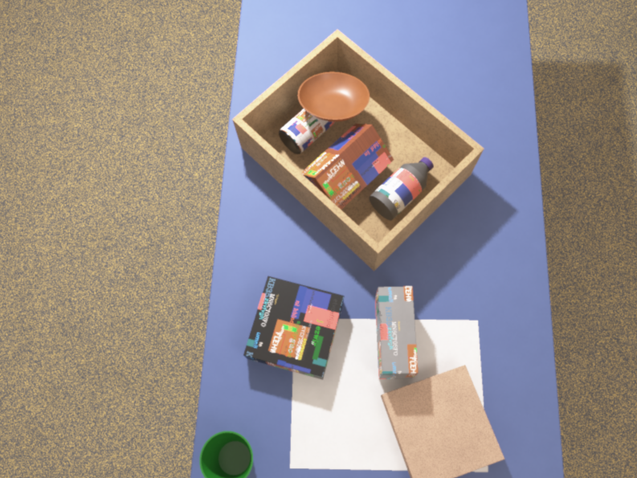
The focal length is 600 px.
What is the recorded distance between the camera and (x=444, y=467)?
1.061 m

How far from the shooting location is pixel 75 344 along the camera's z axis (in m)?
1.809

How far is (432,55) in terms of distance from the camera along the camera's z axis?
1380mm

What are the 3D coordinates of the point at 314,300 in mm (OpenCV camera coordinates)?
(-8, 118, 1148)

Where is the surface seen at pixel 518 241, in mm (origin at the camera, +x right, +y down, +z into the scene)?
(410, 5, 1231)

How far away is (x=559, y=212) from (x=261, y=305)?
1178 mm

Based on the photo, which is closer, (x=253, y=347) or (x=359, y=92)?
(x=253, y=347)

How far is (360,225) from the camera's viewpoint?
1.248m

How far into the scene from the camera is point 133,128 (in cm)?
204.3

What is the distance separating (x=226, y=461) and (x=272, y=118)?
2.303 feet

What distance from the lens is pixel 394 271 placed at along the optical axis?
1217 millimetres

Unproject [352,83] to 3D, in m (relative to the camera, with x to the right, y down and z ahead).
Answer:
(0.071, -0.329, 1.269)

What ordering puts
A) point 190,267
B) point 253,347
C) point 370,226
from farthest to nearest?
point 190,267, point 370,226, point 253,347

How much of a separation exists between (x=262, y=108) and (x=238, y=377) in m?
0.542

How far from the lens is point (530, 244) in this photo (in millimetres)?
1228

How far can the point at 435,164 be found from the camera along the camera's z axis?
1288 mm

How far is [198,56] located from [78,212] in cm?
68.6

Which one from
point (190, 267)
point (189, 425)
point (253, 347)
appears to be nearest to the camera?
point (253, 347)

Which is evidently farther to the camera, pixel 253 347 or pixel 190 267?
pixel 190 267

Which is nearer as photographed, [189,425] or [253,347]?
[253,347]

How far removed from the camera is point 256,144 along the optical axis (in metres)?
1.198

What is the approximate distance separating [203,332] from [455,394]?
3.048 feet

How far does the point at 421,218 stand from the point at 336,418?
0.419 m
